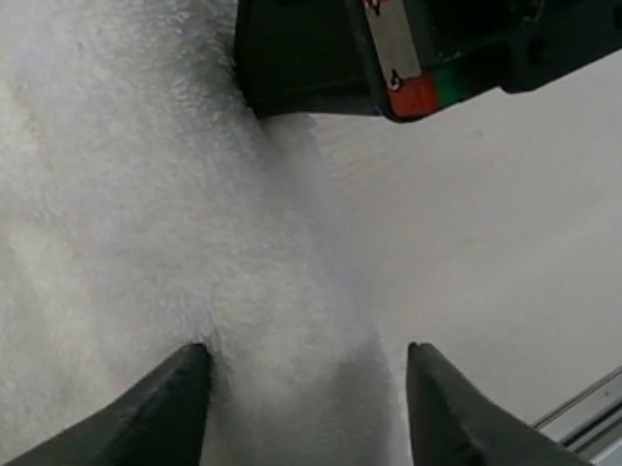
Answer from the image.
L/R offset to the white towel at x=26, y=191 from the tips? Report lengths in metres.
0.081 meters left
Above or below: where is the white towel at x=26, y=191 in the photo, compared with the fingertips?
above
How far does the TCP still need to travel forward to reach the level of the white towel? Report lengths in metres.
approximately 0.059 meters
